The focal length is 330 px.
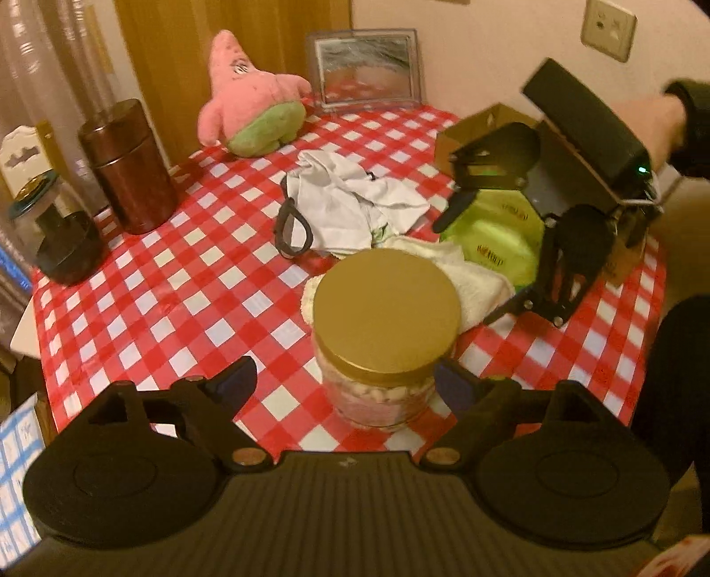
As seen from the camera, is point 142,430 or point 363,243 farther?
point 363,243

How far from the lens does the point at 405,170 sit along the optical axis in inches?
19.29

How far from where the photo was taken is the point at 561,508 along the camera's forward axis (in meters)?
0.037

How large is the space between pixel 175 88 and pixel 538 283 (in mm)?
623

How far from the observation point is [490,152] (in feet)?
0.808

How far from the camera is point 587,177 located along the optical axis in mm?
181

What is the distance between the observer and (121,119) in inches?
12.95

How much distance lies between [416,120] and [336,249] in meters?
0.384

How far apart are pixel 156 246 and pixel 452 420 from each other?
1.466 ft

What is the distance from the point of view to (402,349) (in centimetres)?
18.3

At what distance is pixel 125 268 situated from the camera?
40.6 cm

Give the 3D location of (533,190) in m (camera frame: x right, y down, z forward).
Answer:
(0.144, -0.071, 0.221)

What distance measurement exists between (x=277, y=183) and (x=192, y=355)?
29.2cm

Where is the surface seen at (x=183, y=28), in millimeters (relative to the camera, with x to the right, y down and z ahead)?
(-284, -439, 394)

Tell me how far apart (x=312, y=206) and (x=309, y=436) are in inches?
9.30

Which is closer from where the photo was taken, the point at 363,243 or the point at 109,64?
the point at 363,243

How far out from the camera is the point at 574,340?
304mm

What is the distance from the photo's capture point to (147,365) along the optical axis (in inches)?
12.56

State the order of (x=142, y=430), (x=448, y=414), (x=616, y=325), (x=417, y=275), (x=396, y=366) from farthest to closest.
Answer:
1. (x=616, y=325)
2. (x=448, y=414)
3. (x=417, y=275)
4. (x=396, y=366)
5. (x=142, y=430)

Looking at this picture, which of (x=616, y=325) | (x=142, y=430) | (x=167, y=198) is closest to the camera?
(x=142, y=430)

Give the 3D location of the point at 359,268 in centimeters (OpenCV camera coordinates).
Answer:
(0.8, -0.9, 21.8)

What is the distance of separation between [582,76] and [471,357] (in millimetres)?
483

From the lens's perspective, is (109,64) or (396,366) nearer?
(396,366)
